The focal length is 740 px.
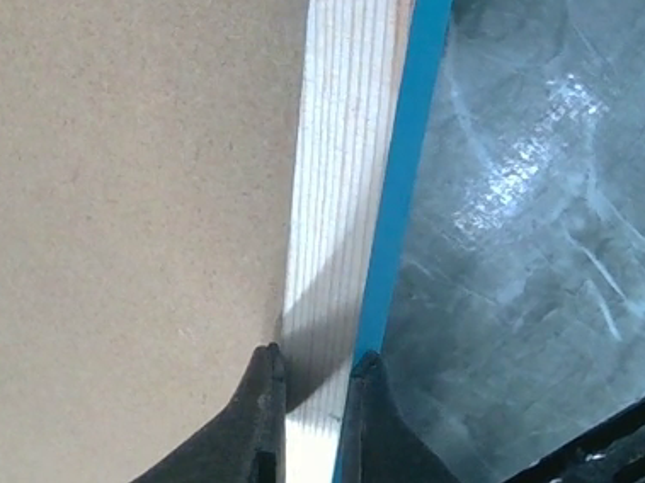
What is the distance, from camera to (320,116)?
130mm

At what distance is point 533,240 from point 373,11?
10.7 centimetres

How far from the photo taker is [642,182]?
189 millimetres

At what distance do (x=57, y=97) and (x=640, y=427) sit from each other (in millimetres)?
206

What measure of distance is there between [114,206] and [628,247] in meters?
0.148

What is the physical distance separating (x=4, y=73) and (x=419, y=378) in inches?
6.14

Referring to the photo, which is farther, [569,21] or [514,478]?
[514,478]

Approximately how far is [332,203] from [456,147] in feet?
0.243

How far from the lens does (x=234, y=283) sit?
22.8 centimetres

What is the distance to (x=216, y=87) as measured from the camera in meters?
0.191

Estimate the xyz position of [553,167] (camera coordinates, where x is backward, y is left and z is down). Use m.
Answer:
(-0.193, -0.061, -0.019)

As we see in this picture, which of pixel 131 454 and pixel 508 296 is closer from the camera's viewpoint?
pixel 508 296

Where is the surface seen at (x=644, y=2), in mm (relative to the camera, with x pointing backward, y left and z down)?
(-166, -73, -54)

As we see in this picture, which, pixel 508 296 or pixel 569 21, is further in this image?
pixel 508 296

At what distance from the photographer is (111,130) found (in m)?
0.207

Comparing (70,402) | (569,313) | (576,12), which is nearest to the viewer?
(576,12)

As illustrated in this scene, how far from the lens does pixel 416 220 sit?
214mm

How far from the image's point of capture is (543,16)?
0.568 feet

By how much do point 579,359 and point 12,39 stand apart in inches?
7.35

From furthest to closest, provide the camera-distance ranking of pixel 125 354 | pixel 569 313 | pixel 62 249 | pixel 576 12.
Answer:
pixel 125 354, pixel 62 249, pixel 569 313, pixel 576 12

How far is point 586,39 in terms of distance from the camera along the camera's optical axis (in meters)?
0.173

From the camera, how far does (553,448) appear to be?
9.85 inches

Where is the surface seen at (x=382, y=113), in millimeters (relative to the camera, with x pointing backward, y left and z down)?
(-126, -10, -22)
